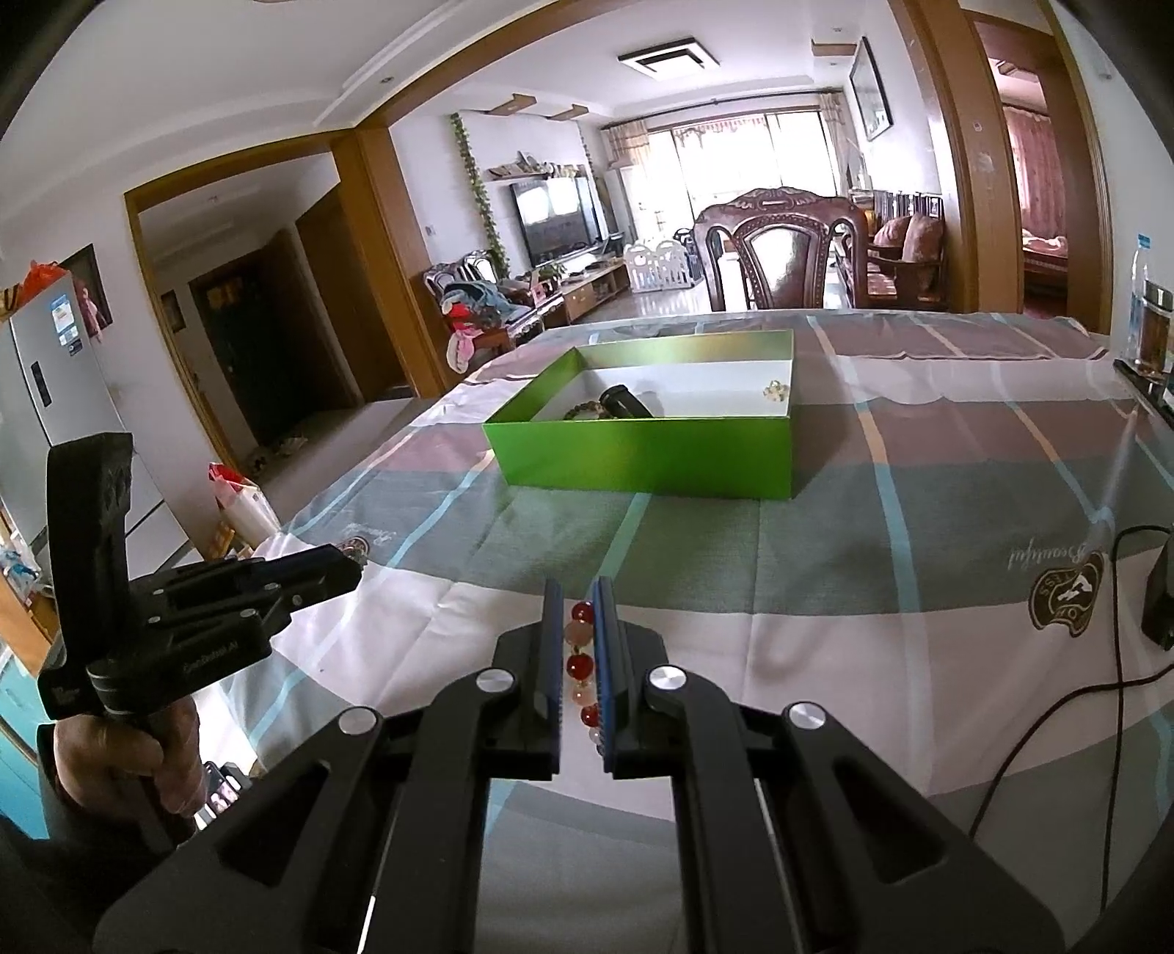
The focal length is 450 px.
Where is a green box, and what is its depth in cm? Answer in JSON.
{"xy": [719, 439], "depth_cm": 32.0}
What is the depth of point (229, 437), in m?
3.556
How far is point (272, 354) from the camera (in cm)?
392.6
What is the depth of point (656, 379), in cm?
52.5
